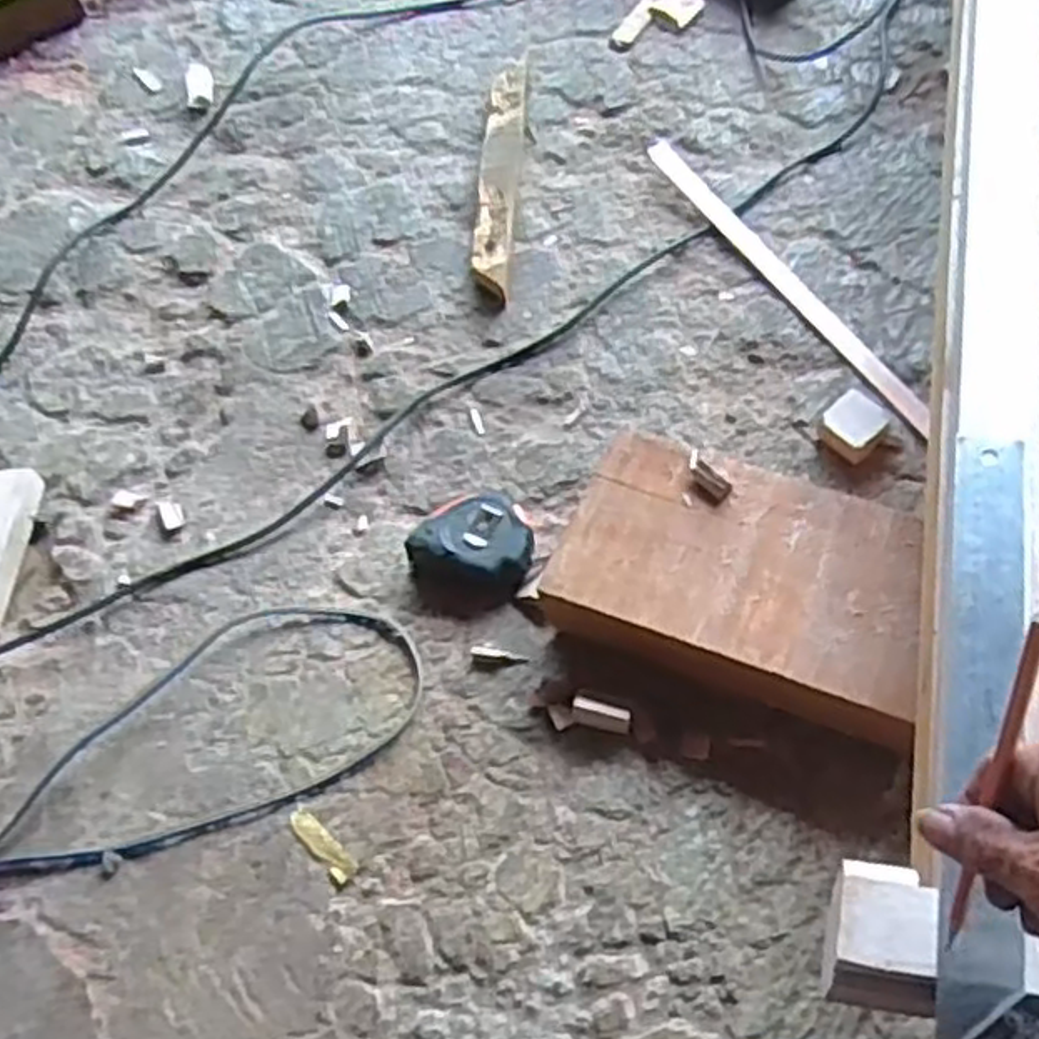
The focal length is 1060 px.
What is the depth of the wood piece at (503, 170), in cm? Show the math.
Edge pixels: (513, 62), (486, 303)
Physical size ≈ 22.7 cm
Size in pixels = √((513 − 486)² + (303 − 62)²) = 243 px
Depth = focal length × physical size / size in pixels = 1060 × 22.7 / 243 = 99.0 cm
